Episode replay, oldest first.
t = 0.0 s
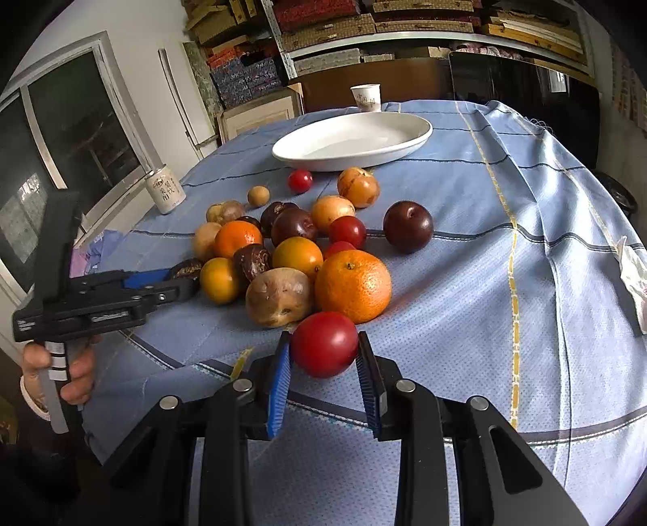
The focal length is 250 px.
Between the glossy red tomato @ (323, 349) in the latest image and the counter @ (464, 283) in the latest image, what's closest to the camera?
the glossy red tomato
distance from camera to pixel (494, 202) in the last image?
roughly 20.7cm
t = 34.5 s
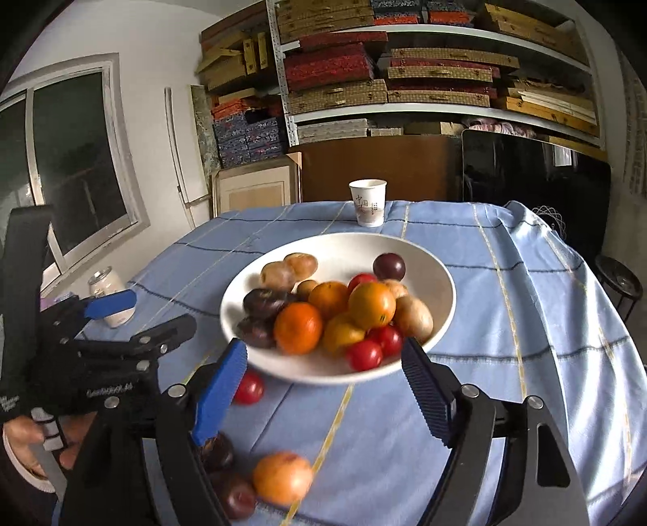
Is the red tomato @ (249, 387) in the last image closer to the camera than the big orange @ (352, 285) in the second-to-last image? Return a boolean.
false
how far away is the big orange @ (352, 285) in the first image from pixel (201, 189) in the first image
roughly 44.5cm
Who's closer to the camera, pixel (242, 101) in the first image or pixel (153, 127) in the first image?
pixel (153, 127) in the first image
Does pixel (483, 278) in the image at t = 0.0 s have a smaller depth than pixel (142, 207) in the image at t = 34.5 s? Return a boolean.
true
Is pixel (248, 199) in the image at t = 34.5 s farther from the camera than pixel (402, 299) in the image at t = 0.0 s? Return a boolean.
true
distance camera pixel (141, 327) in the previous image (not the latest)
roughly 19.3cm
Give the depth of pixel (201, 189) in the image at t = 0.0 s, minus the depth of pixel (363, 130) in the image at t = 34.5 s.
-71.7cm
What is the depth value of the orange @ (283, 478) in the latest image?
roughly 11.5cm
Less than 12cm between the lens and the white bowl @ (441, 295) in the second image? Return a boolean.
false
